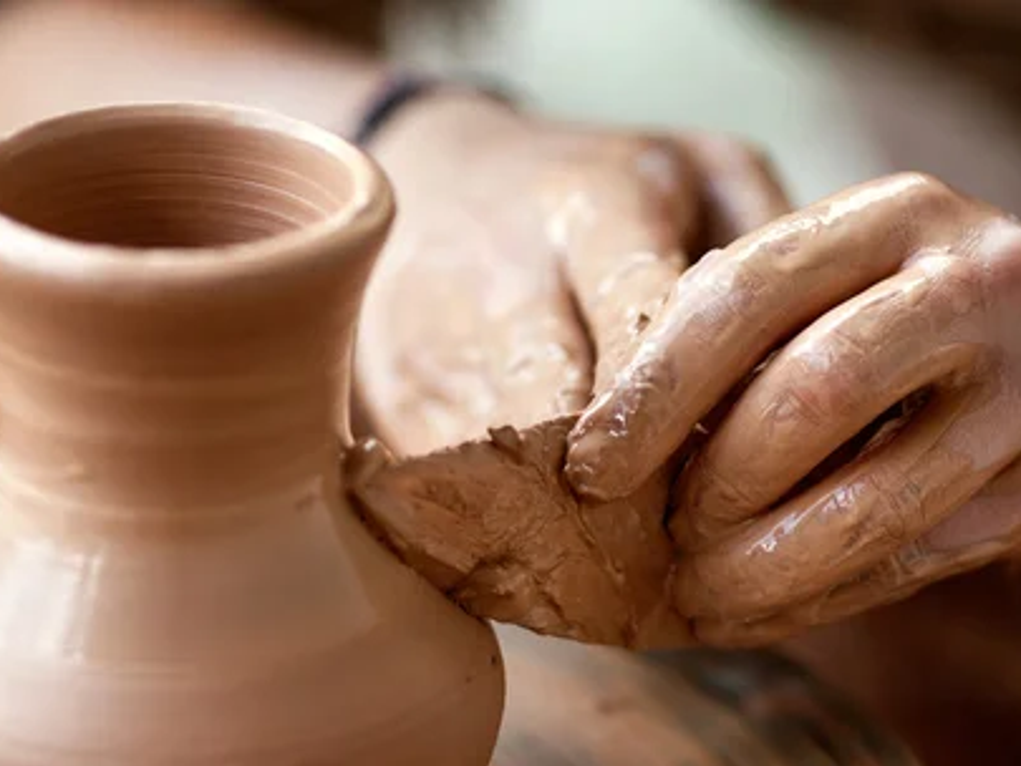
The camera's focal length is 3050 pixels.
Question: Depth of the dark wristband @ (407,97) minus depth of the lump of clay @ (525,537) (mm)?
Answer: 191 millimeters.

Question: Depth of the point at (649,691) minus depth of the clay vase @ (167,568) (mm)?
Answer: 105 millimeters.

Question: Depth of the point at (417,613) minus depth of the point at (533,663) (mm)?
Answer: -91 millimeters.

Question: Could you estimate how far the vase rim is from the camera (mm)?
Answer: 448 millimeters.

